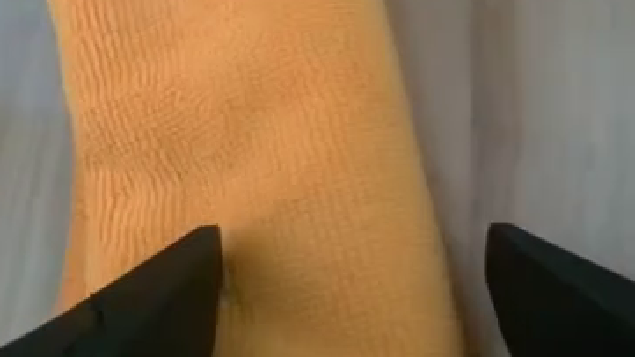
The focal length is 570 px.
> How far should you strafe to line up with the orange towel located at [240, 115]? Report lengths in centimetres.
Lining my fingers up with the orange towel takes a sideways move of 2.4 centimeters left.
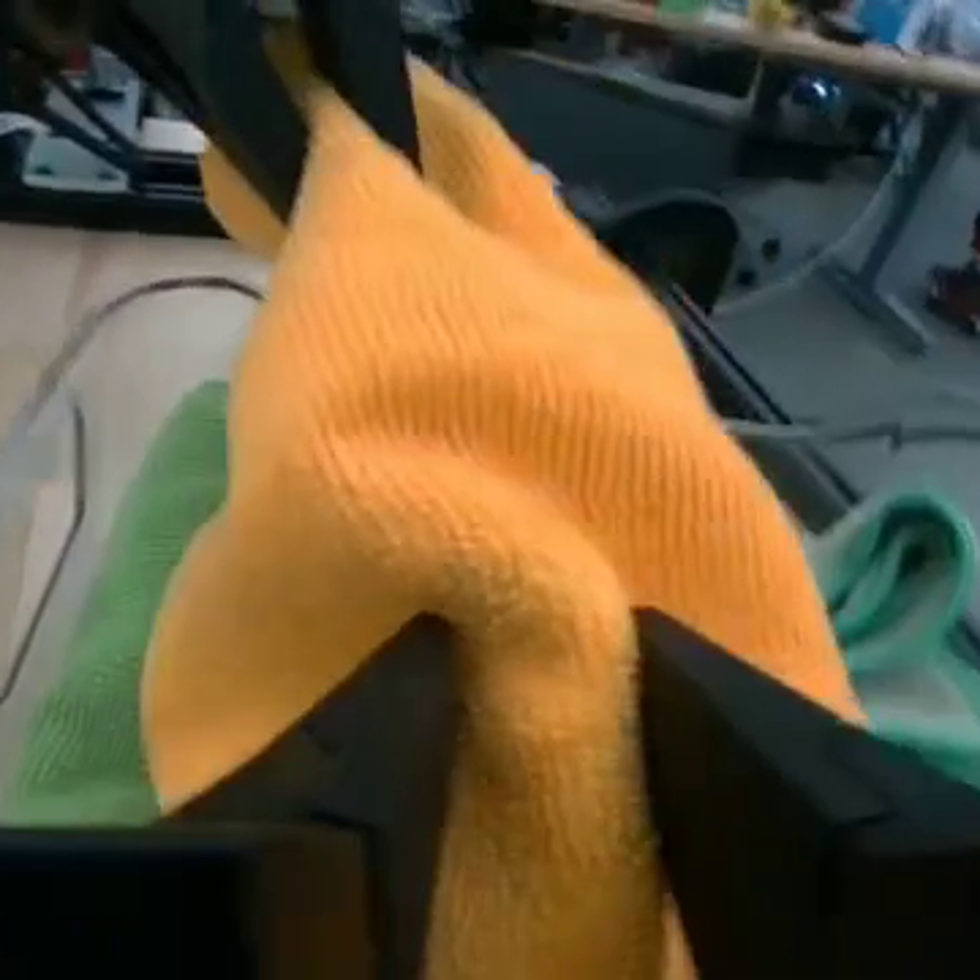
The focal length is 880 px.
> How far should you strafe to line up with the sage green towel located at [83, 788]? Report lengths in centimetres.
Lining my fingers up with the sage green towel located at [83, 788] takes a sideways move of 7.3 centimeters left.
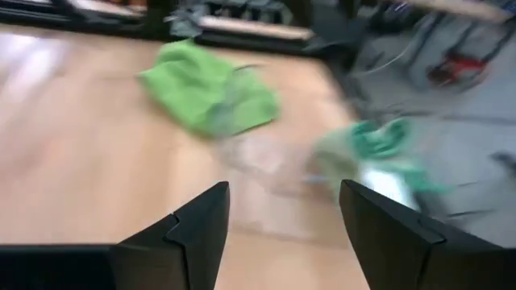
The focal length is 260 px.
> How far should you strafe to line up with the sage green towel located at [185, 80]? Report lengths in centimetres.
Lining my fingers up with the sage green towel located at [185, 80] takes a sideways move of 12.5 centimeters left.
